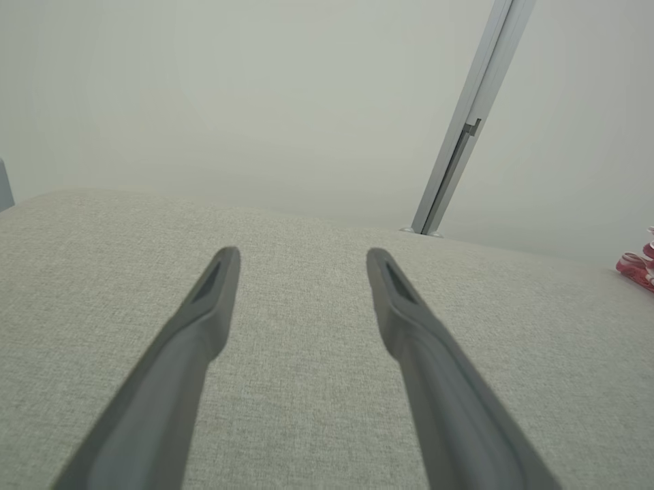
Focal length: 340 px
farther from camera (pixel (300, 424) vs pixel (111, 230)) = pixel (111, 230)
depth reading for pixel (375, 406) = 225 mm
pixel (561, 116) ↔ pixel (111, 230) distance = 822 mm
range to pixel (573, 165) = 729 mm
